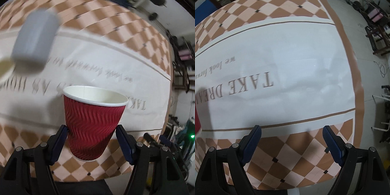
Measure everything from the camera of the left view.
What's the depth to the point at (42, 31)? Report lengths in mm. 99
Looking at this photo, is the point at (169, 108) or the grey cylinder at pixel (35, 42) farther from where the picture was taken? point at (169, 108)
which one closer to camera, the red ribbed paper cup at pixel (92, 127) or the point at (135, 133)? red ribbed paper cup at pixel (92, 127)
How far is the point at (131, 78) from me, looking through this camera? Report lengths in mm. 243
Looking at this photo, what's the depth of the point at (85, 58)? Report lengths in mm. 198
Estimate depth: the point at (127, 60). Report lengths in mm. 235
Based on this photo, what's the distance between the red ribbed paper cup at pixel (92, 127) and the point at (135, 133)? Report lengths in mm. 238
